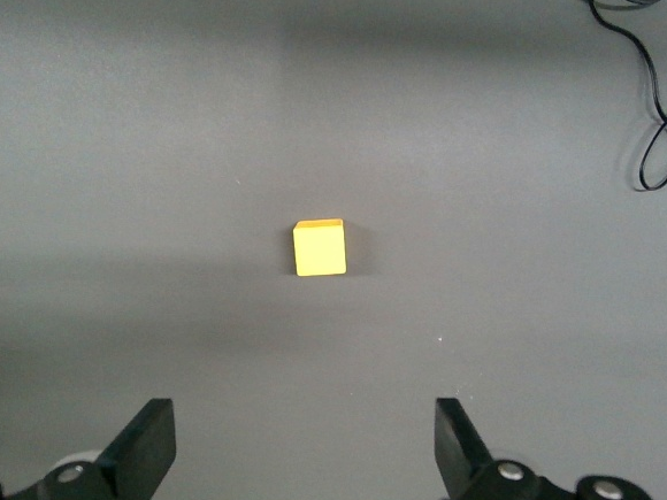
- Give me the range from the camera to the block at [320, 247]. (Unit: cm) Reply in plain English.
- Its depth is about 44.6 centimeters.
